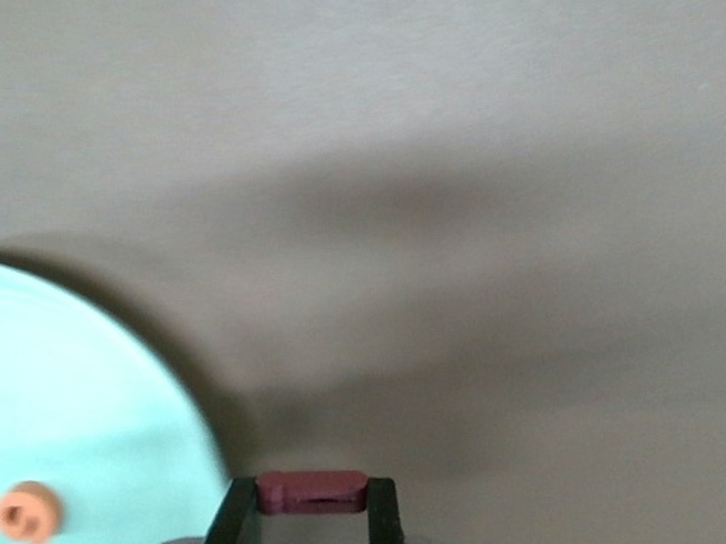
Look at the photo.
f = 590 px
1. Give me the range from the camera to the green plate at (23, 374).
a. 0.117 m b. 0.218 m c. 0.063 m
b.
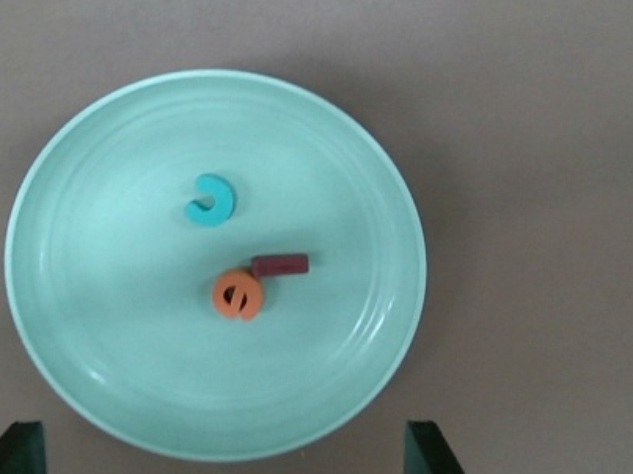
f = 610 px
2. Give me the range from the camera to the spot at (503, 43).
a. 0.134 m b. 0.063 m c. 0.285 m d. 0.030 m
c.
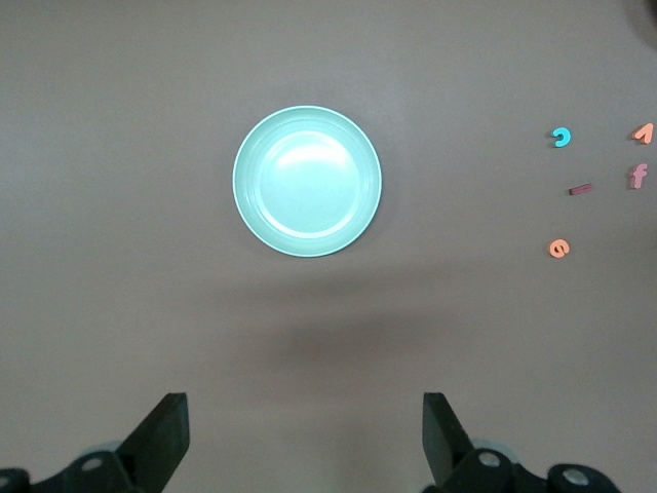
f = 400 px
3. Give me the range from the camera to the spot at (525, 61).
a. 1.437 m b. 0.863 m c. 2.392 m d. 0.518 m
d.
